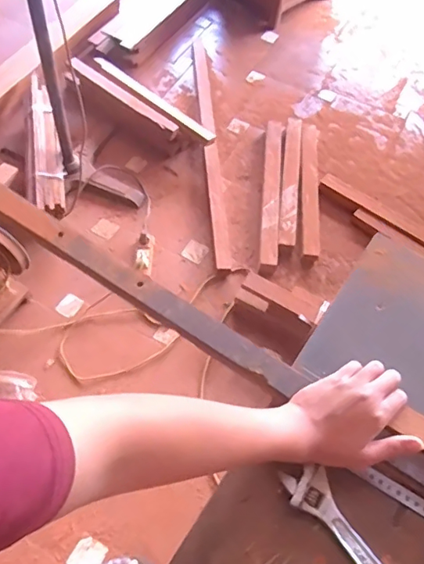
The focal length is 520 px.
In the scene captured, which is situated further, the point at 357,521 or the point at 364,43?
the point at 364,43

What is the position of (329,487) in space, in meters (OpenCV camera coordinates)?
(0.123, 0.215, 0.540)

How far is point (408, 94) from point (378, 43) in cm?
35.7

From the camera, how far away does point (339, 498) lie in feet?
1.772

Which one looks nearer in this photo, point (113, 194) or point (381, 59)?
point (113, 194)

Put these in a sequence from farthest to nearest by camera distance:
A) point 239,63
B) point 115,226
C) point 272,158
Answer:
point 239,63
point 272,158
point 115,226

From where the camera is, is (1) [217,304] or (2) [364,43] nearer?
(1) [217,304]

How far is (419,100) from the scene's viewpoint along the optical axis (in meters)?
2.247

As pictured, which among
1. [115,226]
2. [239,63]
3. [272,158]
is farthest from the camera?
[239,63]

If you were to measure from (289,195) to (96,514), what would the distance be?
3.793ft

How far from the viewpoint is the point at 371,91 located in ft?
7.377

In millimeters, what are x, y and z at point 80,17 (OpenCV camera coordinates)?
(-572, -1155, 2240)

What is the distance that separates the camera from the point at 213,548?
50.4cm

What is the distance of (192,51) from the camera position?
2.259 m

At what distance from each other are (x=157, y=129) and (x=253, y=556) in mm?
1617

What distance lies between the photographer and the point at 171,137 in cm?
187.4

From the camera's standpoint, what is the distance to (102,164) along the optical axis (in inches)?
74.39

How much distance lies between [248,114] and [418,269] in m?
1.535

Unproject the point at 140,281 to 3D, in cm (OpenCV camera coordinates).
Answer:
(-8.5, 0.0, 61.0)

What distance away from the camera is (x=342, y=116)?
213.6 centimetres

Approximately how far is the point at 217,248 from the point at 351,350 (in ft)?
3.523

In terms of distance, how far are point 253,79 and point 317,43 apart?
0.425m

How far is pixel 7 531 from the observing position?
0.833 feet
